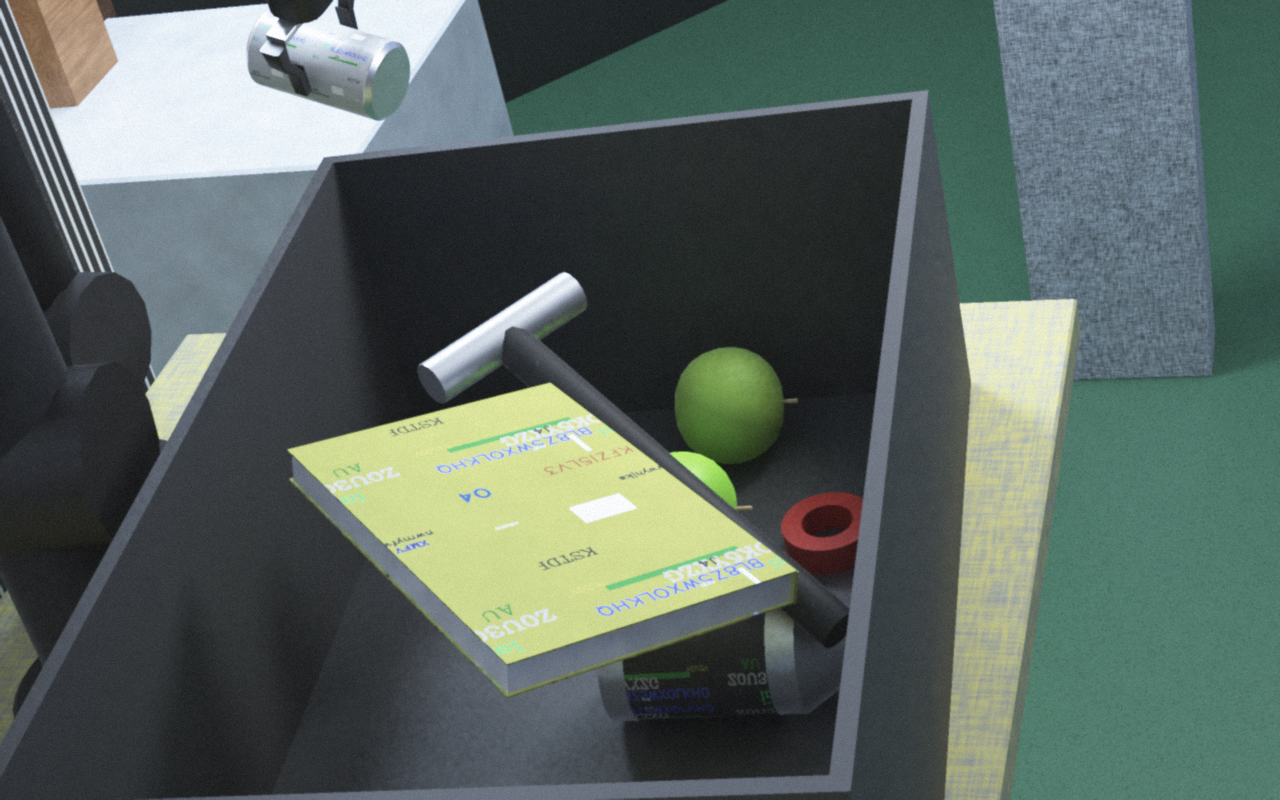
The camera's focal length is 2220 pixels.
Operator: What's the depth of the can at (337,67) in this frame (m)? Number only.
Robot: 1.77
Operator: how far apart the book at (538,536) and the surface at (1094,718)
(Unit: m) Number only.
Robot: 1.41
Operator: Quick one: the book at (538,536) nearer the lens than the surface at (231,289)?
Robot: Yes
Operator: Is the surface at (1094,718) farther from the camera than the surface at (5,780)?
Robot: Yes
